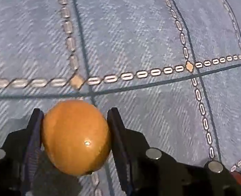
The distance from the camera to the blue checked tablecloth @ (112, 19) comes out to 198 millimetres.
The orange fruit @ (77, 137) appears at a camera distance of 101 millimetres.
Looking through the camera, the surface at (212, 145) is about 213 millimetres away.
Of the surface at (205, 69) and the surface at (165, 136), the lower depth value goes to the surface at (165, 136).
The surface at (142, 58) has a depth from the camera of 202 millimetres.
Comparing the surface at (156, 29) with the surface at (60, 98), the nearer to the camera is the surface at (60, 98).
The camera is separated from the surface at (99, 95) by 178 millimetres.
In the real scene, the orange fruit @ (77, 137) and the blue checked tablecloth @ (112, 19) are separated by 138 millimetres, point to point.
